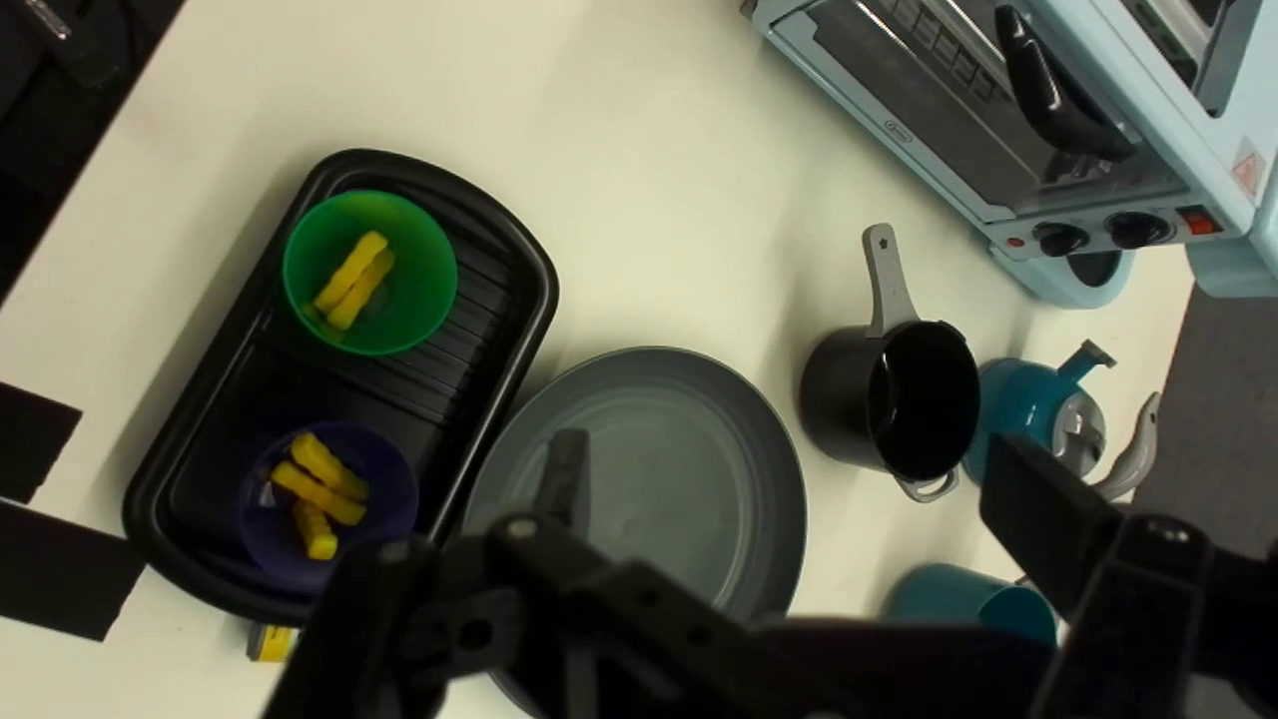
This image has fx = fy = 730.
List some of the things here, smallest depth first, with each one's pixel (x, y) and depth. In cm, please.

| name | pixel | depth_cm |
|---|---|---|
| yellow food piece | [320, 543] | 36.2 |
| purple bowl | [268, 531] | 36.3 |
| yellow food piece | [307, 449] | 37.8 |
| yellow food piece | [370, 244] | 38.8 |
| yellow food piece | [347, 512] | 39.0 |
| green bowl | [419, 292] | 39.0 |
| yellow food piece | [342, 316] | 39.0 |
| black tray | [262, 377] | 39.5 |
| light blue toaster oven | [1077, 138] | 42.7 |
| gray plate | [694, 475] | 51.9 |
| black pot | [899, 394] | 58.4 |
| teal cup | [938, 593] | 59.3 |
| teal kettle | [1049, 405] | 60.8 |

